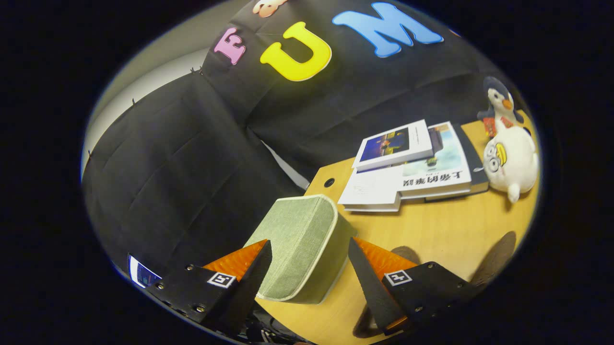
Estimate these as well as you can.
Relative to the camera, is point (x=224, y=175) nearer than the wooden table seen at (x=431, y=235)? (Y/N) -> N.
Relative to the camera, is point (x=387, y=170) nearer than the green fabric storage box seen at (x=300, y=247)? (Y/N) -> N.
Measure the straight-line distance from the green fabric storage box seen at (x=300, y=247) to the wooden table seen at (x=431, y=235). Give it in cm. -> ~27cm
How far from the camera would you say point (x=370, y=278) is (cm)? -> That's 7cm.
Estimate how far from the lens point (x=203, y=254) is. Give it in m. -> It's 0.63m away.
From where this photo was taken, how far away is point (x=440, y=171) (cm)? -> I'd say 23cm.
